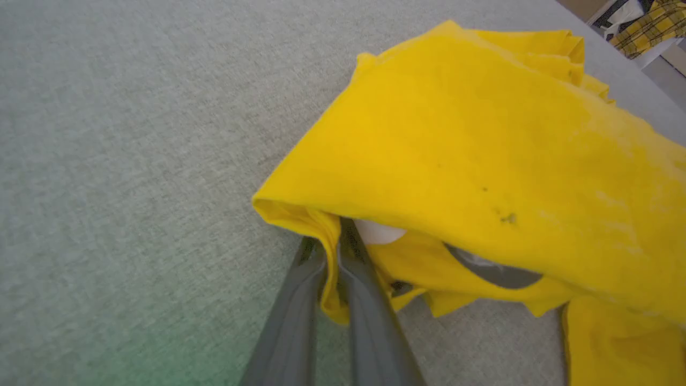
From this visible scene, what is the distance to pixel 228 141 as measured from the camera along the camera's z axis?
11.3 centimetres

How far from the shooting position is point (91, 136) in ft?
0.334

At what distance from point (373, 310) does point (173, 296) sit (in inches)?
2.49

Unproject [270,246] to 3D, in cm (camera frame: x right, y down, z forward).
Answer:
(-2.5, 2.1, 9.5)

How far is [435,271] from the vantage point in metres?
0.087

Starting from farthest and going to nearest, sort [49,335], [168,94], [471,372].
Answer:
[168,94] → [471,372] → [49,335]

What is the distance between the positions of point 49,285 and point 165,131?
6.5cm

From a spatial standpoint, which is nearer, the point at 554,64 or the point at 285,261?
the point at 285,261

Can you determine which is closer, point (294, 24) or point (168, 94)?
point (168, 94)

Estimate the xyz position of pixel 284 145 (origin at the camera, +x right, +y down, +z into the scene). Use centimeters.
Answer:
(-2.5, -1.9, 11.7)

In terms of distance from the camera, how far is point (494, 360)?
0.097 meters

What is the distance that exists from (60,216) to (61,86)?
0.068 m

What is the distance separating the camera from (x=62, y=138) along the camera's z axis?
0.099m

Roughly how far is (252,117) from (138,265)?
0.239ft

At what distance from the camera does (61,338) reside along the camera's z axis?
0.070 meters

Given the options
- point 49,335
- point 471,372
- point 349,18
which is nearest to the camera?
point 49,335

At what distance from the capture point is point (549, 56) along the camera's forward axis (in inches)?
5.85

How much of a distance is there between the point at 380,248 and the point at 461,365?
51mm

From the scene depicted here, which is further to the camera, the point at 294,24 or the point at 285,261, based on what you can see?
the point at 294,24

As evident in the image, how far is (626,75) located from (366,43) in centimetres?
32.1

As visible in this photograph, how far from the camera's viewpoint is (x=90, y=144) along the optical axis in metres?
0.100

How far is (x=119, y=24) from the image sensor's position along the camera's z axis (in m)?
0.140

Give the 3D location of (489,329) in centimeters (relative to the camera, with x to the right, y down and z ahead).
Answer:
(5.9, 5.6, 10.1)
